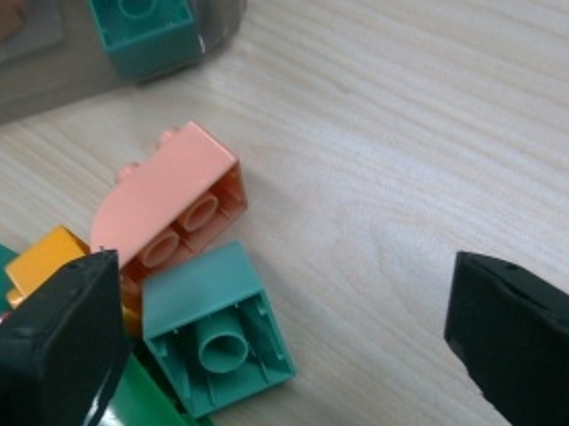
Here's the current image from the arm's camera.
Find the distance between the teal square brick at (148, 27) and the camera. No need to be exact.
0.15m.
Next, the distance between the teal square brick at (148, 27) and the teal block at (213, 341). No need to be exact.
0.10m.
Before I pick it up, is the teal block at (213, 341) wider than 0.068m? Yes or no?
No.
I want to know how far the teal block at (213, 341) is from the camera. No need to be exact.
0.12m.
